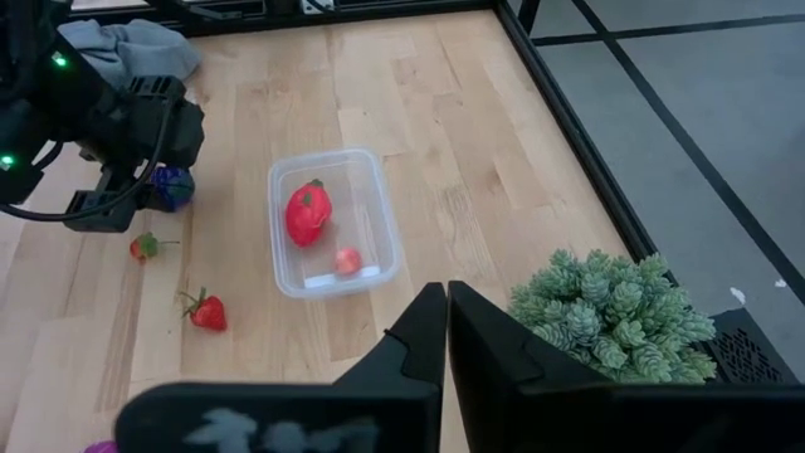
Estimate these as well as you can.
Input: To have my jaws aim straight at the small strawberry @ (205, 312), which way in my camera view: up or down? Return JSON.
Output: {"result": "down"}
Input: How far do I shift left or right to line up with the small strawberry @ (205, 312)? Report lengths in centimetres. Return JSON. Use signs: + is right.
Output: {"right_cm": -20.1}
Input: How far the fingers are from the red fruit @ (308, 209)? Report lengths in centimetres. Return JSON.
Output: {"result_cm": 34.2}
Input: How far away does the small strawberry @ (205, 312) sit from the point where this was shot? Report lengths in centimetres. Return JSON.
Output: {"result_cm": 38.8}
